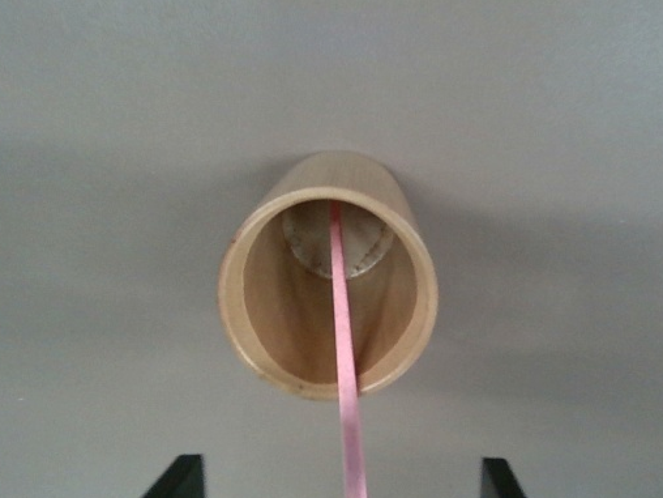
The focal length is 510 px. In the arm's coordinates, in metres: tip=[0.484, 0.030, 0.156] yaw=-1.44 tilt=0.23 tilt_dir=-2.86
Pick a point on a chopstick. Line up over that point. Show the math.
Chopstick: pixel (351, 416)
Spot straight below the gripper: (347, 449)
Error right in the picture ≈ 0.002 m
Error up in the picture ≈ 0.005 m
Picture right, in the arm's axes = (cos(yaw), sin(yaw)) = (cos(-1.44), sin(-1.44)) = (0.130, -0.991)
Picture up, in the arm's axes = (-sin(yaw), cos(yaw)) = (0.991, 0.130)
Move = error right × picture right + error up × picture up = 0.002 × (0.130, -0.991) + 0.005 × (0.991, 0.130) = (0.005, -0.001) m
New position = tip + move = (0.484, 0.030) + (0.005, -0.001) = (0.489, 0.029) m
Length of the move = √(0.005² + (-0.001)²) = 0.005 m
Lined up to begin with (within 0.02 m)? 0.005 < 0.02, so yes
